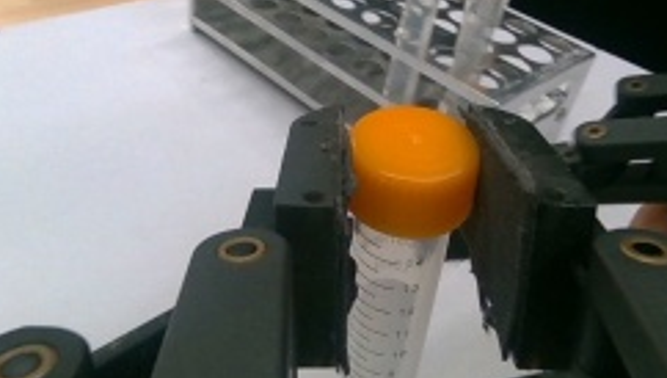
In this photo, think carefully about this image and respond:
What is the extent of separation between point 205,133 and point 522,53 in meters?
0.177

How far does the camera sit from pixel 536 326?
3.27 inches

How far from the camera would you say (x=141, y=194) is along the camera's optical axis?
292 millimetres

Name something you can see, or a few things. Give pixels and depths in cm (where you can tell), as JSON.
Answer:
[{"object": "orange cap", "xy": [414, 172], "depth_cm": 9.6}, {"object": "clear graduated tube", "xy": [387, 326]}]

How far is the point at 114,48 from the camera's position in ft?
1.287

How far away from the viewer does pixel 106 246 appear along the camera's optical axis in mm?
264

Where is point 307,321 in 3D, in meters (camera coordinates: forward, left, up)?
(0.082, 0.003, -0.018)

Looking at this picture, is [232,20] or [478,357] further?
[232,20]

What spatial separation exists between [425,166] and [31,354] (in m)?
0.061

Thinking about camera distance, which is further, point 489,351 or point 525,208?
point 489,351

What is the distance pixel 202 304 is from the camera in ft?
0.208

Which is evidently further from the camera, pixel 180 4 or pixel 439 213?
pixel 180 4

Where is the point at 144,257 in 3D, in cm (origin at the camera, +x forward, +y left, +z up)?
(26.3, 8.2, -3.0)

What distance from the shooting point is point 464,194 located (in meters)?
0.099

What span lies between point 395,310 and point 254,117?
0.260 m

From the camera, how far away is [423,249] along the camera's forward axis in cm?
10.1

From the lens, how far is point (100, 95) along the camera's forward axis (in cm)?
34.9

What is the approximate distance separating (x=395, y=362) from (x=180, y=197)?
7.65 inches
